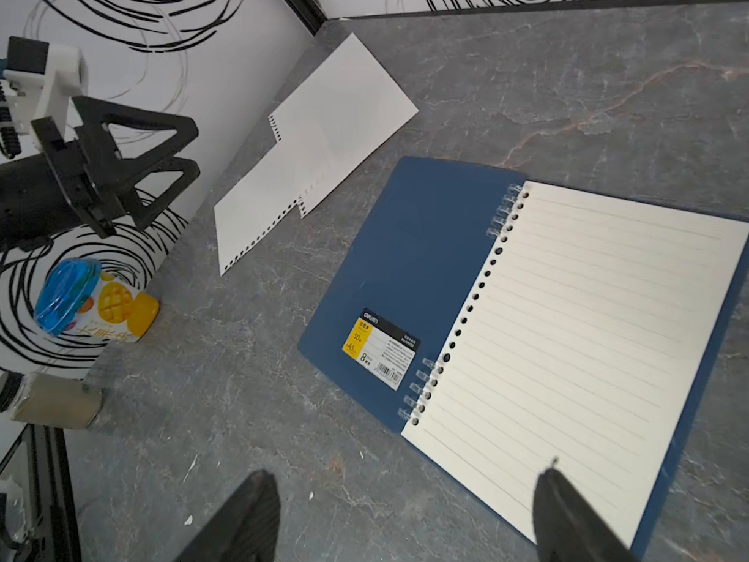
Q1. How wide is the navy notebook @ (421,270), so I know how far to open the claw? Round it.
A1. ~21 cm

Q2. Can u tell how long the navy notebook @ (421,270) is
Round it.
A2. ~29 cm

